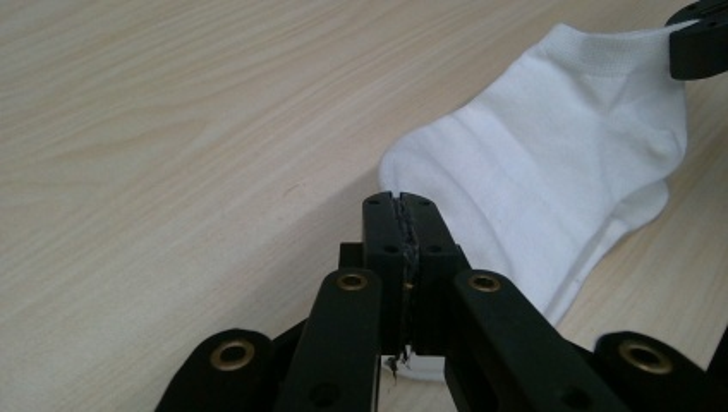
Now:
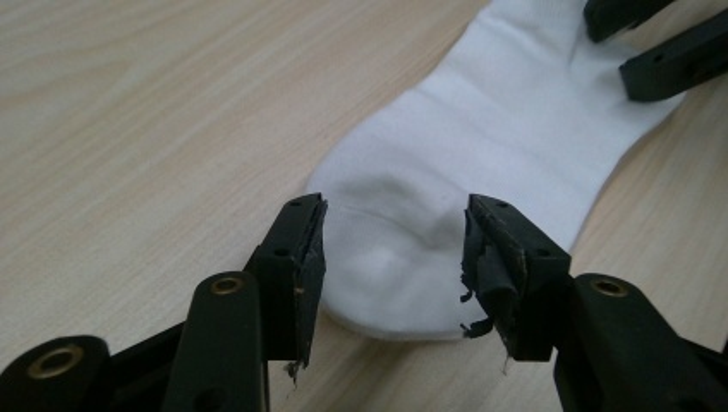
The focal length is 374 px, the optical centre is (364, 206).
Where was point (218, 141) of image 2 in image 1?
[279, 198]
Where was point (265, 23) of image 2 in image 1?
[321, 95]
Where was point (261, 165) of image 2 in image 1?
[314, 222]
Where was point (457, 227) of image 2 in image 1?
hidden
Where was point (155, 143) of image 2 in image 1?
[227, 194]
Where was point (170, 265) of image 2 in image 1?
[238, 302]
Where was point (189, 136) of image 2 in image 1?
[256, 191]
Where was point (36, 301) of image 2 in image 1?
[130, 323]
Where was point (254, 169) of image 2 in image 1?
[309, 224]
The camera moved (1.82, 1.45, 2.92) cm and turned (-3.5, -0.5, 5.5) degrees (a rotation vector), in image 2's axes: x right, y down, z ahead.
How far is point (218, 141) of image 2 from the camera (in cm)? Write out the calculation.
Same point in image 1: (279, 198)
Lens distortion: small
With the camera's turn undone = (279, 198) rotated by (3.5, 0.5, -5.5) degrees = (281, 183)
Shift in x = 281 − 218 = 63 px
Pixels from centre = 281 − 364 = -83 px
Depth = (focal length × move right − pixels from centre × move ahead) / shift = (374 × 1.82 − (-83) × 2.92) / 63 = (680.68 − (-242.36)) / 63 = 923.04 / 63 = 14.7 cm
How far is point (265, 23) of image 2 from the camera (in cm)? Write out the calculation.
Same point in image 1: (321, 95)
Lens distortion: small
With the camera's turn undone = (321, 95) rotated by (3.5, 0.5, -5.5) degrees = (312, 74)
Shift in y = 74 − 23 = 51 px
Pixels from centre = 74 − 206 = -132 px
Depth = (focal length × move down − pixels from centre × move ahead) / shift = (374 × 1.45 − (-132) × 2.92) / 51 = (542.3 − (-385.44)) / 51 = 927.74 / 51 = 18.2 cm
